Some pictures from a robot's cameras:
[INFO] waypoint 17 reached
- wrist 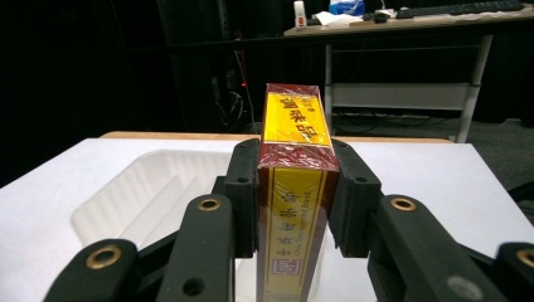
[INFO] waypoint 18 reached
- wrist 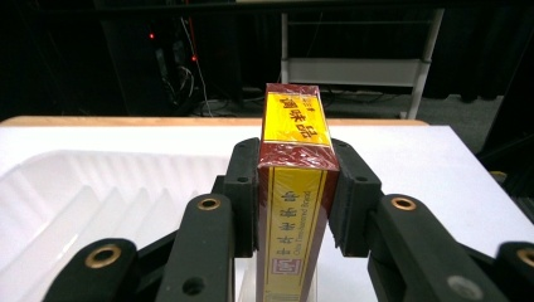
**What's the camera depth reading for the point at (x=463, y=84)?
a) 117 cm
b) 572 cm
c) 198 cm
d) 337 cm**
c)

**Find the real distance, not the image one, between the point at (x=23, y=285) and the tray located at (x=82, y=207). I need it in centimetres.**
6 cm

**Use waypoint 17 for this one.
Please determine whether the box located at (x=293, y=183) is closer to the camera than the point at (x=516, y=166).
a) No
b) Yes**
b)

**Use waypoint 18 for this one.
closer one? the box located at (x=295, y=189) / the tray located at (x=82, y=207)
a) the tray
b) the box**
b)

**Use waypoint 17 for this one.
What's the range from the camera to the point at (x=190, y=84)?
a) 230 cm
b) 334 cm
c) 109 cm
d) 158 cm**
d)

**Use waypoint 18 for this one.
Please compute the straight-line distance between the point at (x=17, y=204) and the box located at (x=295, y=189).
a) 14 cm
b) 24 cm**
b)

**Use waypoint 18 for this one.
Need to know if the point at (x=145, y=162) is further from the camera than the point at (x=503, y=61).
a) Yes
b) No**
b)

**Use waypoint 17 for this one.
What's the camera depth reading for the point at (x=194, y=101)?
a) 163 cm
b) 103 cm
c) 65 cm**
a)

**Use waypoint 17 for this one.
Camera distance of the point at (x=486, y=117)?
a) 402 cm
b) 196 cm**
b)

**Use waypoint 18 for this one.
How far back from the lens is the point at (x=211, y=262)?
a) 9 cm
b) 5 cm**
b)

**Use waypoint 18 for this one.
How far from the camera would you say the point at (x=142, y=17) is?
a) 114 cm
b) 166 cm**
a)

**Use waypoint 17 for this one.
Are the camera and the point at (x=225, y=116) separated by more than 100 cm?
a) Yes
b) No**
a)

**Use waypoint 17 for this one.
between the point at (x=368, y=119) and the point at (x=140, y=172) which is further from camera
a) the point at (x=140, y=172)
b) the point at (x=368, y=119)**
b)

